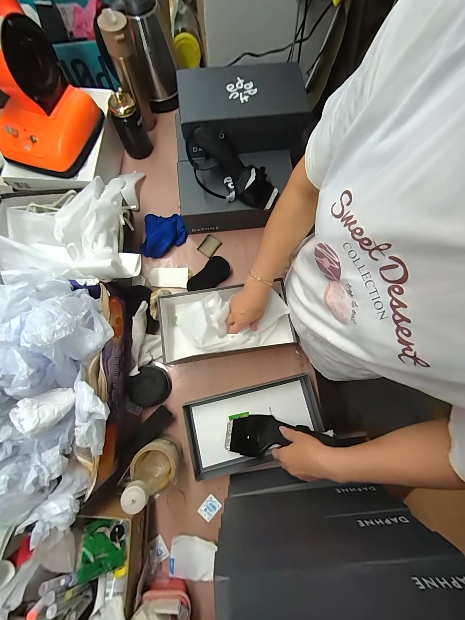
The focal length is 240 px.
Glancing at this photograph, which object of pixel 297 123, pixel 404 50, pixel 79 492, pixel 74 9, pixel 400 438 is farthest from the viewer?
pixel 74 9

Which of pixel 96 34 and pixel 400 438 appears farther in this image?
pixel 96 34

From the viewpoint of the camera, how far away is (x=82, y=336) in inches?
16.48

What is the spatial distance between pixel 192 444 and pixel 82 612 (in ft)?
0.949

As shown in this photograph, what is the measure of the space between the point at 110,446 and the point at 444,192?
2.074 feet

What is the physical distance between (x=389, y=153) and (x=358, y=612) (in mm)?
417

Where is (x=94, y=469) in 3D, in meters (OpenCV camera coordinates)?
(-0.244, 0.281, 0.418)

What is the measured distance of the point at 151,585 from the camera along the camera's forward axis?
0.478m

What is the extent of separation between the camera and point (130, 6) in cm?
56.2

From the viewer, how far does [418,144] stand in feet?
0.626

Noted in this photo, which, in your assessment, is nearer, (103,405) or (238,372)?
(103,405)

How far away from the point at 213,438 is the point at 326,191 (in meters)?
0.553

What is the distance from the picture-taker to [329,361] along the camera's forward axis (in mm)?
464

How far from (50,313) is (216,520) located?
54.7cm

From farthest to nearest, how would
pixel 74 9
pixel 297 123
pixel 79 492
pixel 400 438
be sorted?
pixel 74 9, pixel 297 123, pixel 79 492, pixel 400 438

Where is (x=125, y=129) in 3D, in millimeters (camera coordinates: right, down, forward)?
(-290, -490, 645)

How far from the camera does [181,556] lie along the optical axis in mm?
504

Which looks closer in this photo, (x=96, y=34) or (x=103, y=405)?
(x=103, y=405)

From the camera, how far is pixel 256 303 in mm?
506

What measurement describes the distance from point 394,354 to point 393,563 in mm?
251

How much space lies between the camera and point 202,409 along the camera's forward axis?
570 millimetres

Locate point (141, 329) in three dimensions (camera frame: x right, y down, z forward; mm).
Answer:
(-214, 46, 558)

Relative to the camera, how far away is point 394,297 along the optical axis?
0.235 m
